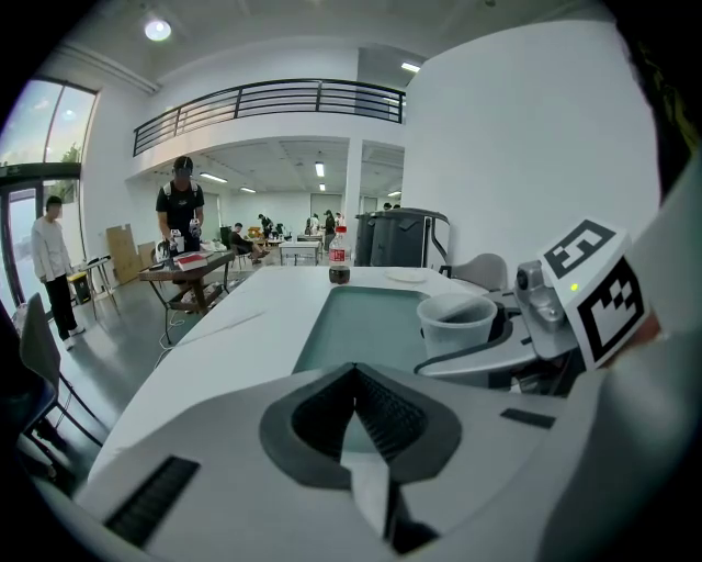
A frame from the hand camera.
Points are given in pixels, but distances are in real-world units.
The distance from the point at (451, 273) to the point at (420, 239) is 0.40 m.
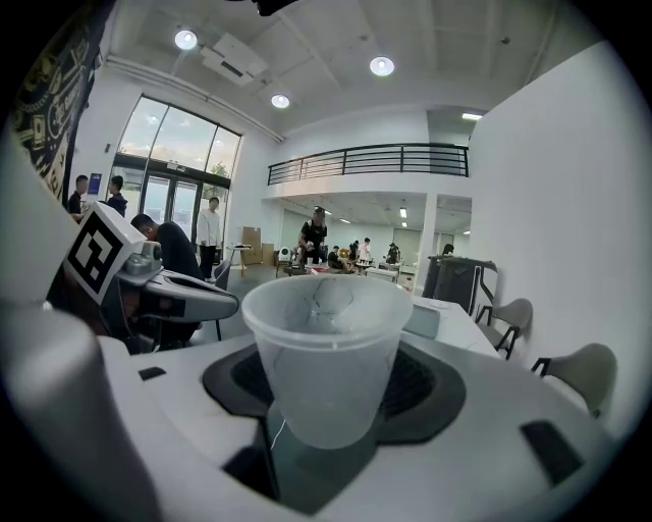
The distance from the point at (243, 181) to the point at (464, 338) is 6.02 m.
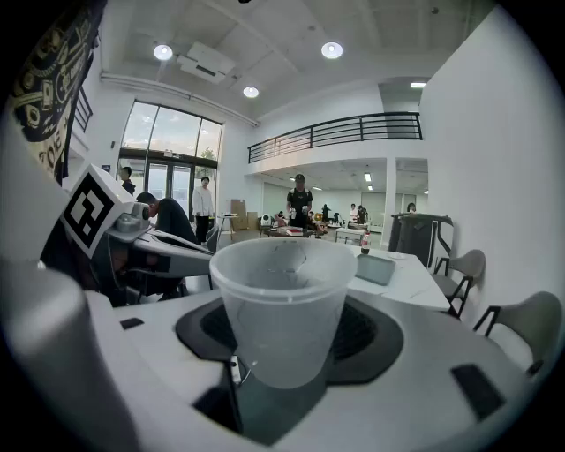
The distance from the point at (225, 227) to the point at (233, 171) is 2.33 m.
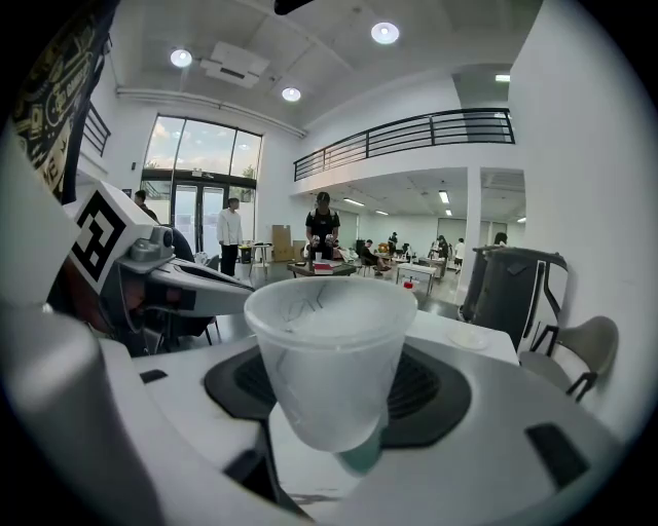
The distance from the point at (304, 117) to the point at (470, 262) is 6.47 m.
